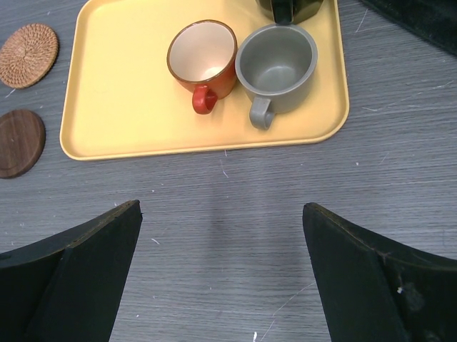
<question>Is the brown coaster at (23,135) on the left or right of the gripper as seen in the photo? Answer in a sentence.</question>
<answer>Compared with the jaws, the brown coaster at (23,135) is off to the left.</answer>
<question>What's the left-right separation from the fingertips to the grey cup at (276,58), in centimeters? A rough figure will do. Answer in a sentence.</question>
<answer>The horizontal offset in the image from the tool tip to the grey cup at (276,58) is 5 centimeters to the right.</answer>
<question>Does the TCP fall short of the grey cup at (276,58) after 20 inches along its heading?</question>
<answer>no</answer>
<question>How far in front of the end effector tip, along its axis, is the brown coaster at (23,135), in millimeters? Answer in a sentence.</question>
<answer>Projected onto the approach axis, the distance from the fingertips to the brown coaster at (23,135) comes to 174 millimeters.</answer>
